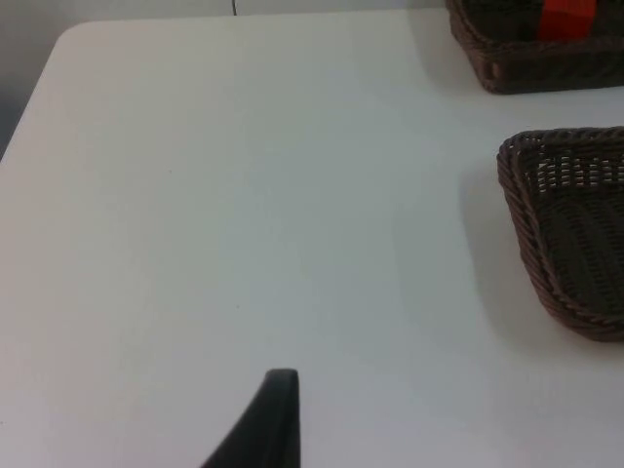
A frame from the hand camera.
1. Could you tell me how far apart the spot at <398, 346> and the red cube near <565, 18> really are? A rough figure will do.
388 mm
2. Of the spot at <398, 346> and the spot at <407, 106>, which one is farther from the camera?
the spot at <407, 106>
3. Find the depth of the spot at <354, 64>. A rough figure will do.
674 mm
4. the depth at the red cube near <565, 18>? A rough figure will do.
601 mm
5. Going by depth from the camera, is the spot at <204, 319> the nearer one relative to the spot at <17, 179>?
yes
6. what depth is the spot at <313, 285> at
A rough figure will do.
483 mm
7. Now find how far the spot at <313, 285> is from the spot at <17, 179>. A rough figure will do.
310 mm
